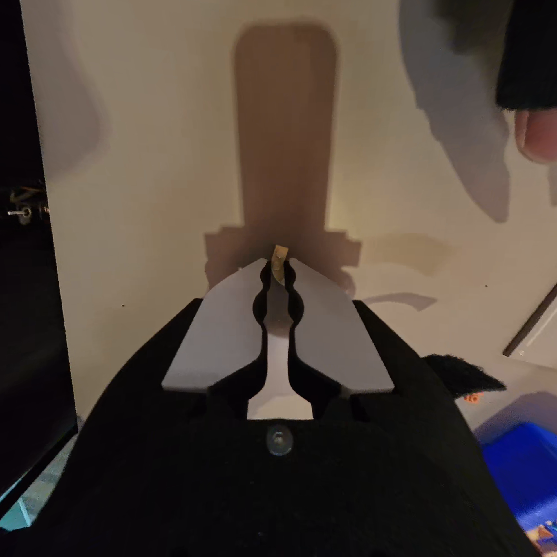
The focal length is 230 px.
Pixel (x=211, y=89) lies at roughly 12 cm from the camera.
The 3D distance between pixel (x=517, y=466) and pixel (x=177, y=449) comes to 24 cm.
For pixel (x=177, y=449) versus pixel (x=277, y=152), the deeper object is pixel (x=277, y=152).
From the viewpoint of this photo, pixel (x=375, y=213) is 13 cm away.
